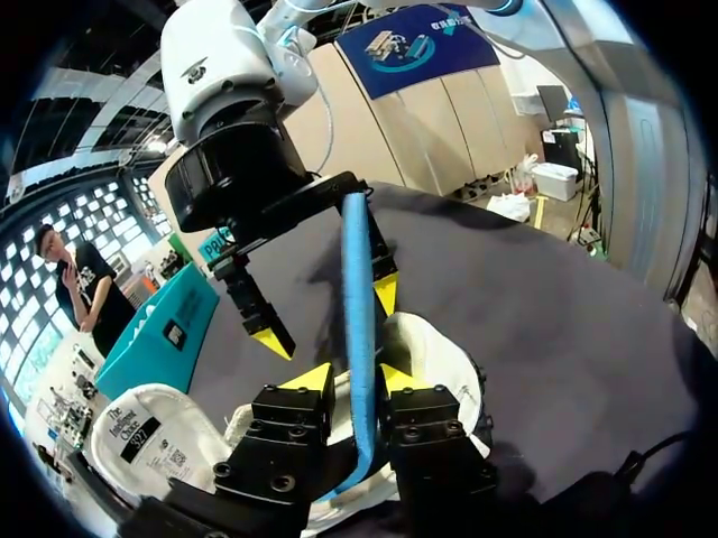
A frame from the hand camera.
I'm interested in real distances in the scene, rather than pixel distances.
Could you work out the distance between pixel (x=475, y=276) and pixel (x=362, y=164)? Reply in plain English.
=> It comes to 191.4 centimeters.
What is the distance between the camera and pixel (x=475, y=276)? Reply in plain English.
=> I'd estimate 26.6 centimeters.
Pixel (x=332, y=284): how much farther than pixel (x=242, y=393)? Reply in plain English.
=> 12.9 centimeters behind.
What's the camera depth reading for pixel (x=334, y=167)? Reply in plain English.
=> Around 189.8 centimeters.
